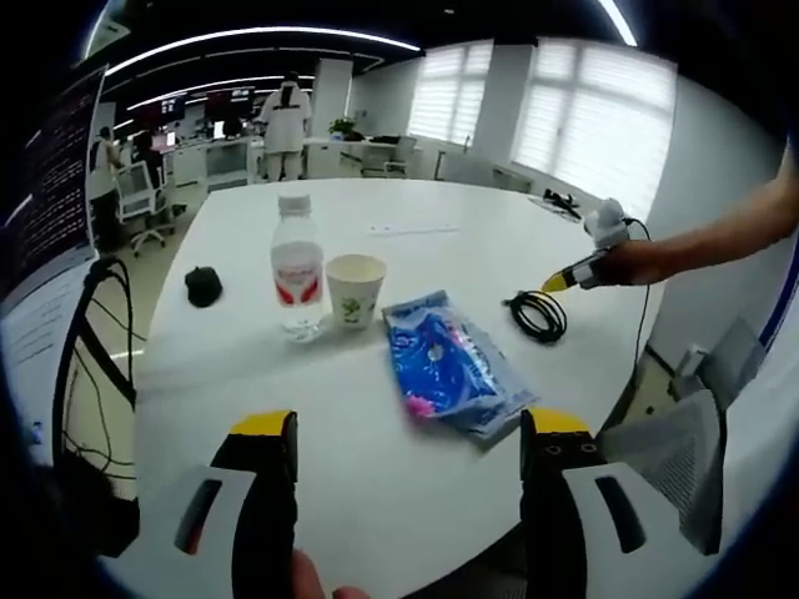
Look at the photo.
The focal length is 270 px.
If I put my fingers on the right side of the bottle at pixel (297, 256), from the camera's view, are they between the bottle at pixel (297, 256) and the blue packet at pixel (456, 379)?

yes

If the camera image were flipped horizontally, on which side of the blue packet at pixel (456, 379) would the bottle at pixel (297, 256) appear, right or left?

right

If a printer prints this photo starting from its bottom edge, which of the paper cup or the blue packet at pixel (456, 379) gets printed first?

the blue packet

Could the robot's hand more easily wrap fully around the paper cup than around the blue packet at pixel (456, 379)?

yes

In a smallest-to-largest lineup, would putting the blue packet at pixel (456, 379) after the paper cup be a mistake?

no

Rotating the picture 90 degrees counterclockwise, which would sit farther left, the paper cup or the blue packet at pixel (456, 379)?

the paper cup

